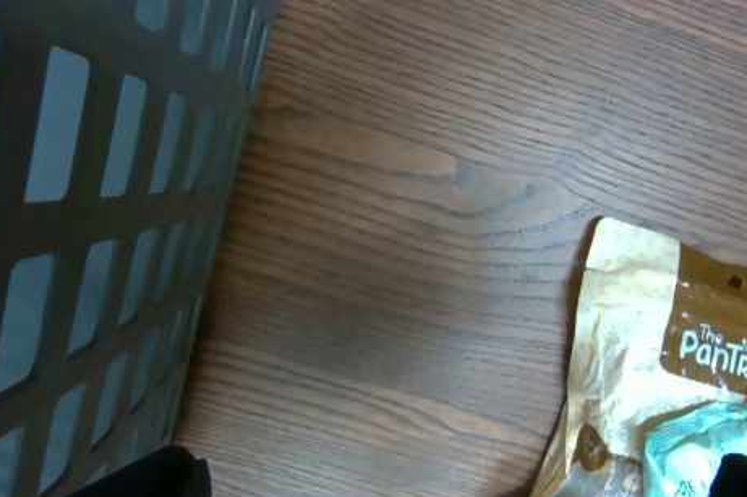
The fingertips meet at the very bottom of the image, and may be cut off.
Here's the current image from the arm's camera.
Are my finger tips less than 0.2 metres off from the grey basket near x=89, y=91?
yep
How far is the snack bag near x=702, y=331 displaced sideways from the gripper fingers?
right 0.120 metres
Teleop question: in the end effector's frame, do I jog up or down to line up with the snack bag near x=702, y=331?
down
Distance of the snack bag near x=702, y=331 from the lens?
0.250 metres
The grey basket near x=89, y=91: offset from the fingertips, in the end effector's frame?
left 0.073 metres, up 0.062 metres, forward 0.042 metres
